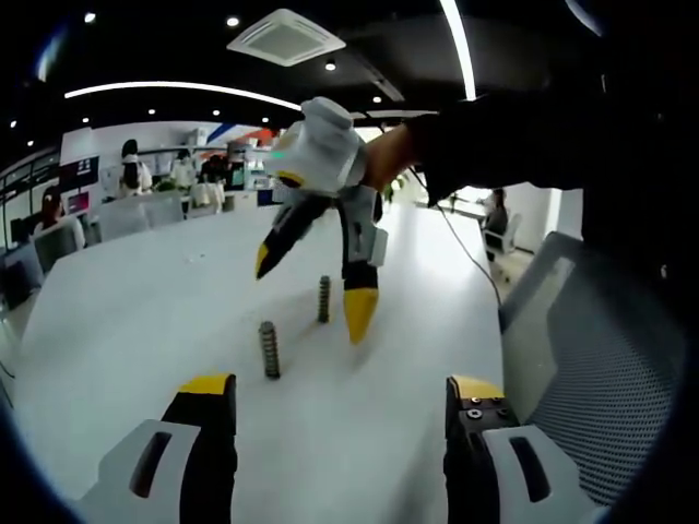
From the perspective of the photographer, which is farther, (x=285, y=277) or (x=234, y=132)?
(x=234, y=132)

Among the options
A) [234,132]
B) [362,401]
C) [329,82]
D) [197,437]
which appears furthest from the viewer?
[234,132]

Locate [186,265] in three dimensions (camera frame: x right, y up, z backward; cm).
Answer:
(-34.0, 1.1, -40.4)

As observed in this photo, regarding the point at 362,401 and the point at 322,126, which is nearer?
the point at 322,126

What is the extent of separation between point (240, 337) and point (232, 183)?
4.082 m

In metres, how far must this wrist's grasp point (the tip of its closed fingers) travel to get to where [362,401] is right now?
0.080

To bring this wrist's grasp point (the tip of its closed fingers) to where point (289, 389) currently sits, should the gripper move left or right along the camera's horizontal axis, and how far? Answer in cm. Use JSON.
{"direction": "left", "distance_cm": 5.4}

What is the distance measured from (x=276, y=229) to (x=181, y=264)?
1.026ft

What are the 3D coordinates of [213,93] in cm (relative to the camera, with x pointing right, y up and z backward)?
(-270.5, 359.3, -304.2)

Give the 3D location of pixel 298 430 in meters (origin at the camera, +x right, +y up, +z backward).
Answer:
(-0.037, -0.120, -0.142)

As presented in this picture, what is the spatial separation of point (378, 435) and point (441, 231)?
967 mm

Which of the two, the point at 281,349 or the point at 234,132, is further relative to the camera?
the point at 234,132

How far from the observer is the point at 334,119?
147mm

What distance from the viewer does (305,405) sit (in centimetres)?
16.6

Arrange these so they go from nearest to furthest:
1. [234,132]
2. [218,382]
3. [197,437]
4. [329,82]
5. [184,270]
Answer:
1. [197,437]
2. [218,382]
3. [184,270]
4. [329,82]
5. [234,132]

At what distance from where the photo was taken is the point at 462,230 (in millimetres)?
1069

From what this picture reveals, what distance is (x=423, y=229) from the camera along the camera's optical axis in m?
0.955

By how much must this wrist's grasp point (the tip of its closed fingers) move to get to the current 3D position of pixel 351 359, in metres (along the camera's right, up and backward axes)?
(0.000, -0.032, -0.109)

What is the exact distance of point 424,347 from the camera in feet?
0.815

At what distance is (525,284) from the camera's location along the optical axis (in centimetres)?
30.0

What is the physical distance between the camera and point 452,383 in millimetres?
95

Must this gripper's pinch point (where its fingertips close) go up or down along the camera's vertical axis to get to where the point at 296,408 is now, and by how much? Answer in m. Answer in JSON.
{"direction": "down", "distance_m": 0.053}

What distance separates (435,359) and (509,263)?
4.333 meters

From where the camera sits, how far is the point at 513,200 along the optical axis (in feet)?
12.762

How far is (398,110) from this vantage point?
3.950m

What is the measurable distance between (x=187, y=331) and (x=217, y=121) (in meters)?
5.306

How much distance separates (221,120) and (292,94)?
1603mm
